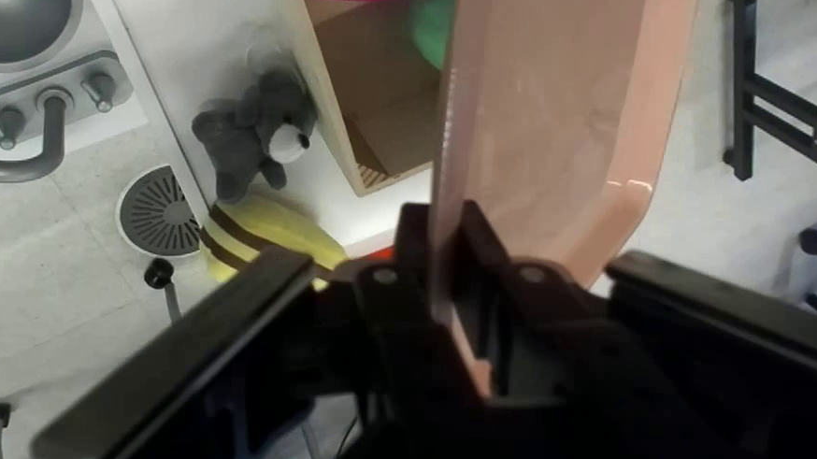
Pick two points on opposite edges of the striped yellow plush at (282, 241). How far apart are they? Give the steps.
True span ≈ 7.6 cm
Edges: (201, 236), (340, 245)
Apparent span = √((340 − 201)² + (245 − 236)²) = 139 px
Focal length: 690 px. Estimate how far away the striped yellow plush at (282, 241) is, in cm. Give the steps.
Distance from the camera = focal length × true span ÷ apparent span = 690 × 7.6 ÷ 139 = 37.7 cm
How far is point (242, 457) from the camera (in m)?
0.095
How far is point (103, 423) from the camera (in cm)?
8.5
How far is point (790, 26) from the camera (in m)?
1.577
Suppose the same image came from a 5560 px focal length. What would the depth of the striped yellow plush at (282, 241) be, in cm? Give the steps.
Distance from the camera = focal length × true span ÷ apparent span = 5560 × 7.6 ÷ 139 = 304.0 cm
